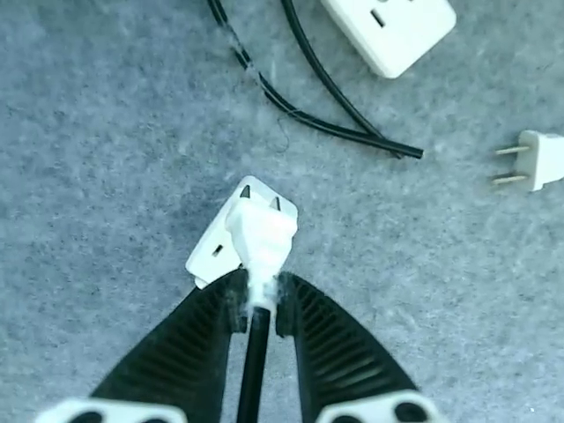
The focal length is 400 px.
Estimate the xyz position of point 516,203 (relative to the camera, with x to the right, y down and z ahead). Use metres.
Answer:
(0.100, -0.004, 0.178)

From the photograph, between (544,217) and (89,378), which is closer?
(544,217)

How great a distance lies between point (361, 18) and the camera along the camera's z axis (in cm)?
12.8

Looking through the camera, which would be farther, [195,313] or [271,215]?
[271,215]

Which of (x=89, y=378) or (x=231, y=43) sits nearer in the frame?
(x=231, y=43)

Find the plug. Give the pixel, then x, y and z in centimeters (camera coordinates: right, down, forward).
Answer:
[262,231], at (-1.0, 0.7, 13.7)

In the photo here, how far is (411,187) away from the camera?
17.4 centimetres

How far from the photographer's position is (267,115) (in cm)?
16.0

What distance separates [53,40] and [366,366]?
156mm

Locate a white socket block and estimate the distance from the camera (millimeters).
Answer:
[210, 256], 176 millimeters

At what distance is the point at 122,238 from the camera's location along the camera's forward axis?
183 mm

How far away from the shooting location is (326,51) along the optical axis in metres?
0.15

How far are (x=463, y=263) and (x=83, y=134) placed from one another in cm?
17.8

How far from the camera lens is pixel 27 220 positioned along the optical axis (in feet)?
0.59

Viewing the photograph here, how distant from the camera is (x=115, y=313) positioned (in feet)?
0.66

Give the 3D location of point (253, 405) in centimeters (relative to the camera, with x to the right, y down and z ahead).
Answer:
(-1.0, 5.2, 10.7)

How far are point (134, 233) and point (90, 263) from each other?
28 mm

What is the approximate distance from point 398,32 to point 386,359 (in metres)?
0.10

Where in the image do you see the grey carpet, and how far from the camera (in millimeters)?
(107, 132), 163 millimeters

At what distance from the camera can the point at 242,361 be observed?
0.711ft
